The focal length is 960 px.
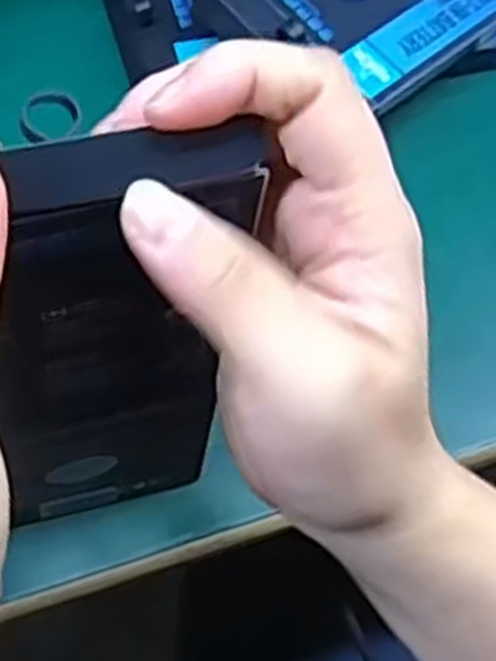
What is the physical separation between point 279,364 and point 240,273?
21 millimetres

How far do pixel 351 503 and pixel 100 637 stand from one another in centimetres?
76.7

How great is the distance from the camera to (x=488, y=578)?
25.8 cm

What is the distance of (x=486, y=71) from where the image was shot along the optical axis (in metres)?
0.476

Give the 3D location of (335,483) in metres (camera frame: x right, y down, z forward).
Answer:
(0.019, 0.034, 0.220)

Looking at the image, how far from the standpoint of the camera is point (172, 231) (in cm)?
20.7

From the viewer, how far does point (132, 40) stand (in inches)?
17.59

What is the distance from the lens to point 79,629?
0.926 meters

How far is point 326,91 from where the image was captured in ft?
0.697

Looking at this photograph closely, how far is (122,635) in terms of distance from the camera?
0.929m

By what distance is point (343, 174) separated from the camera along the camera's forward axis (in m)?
0.217

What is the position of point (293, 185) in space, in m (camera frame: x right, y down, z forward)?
(0.010, -0.034, 0.228)

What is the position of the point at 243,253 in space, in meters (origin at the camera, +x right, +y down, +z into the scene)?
(-0.001, -0.017, 0.210)

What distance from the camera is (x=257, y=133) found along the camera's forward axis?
0.218 metres

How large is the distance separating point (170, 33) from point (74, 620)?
655 mm
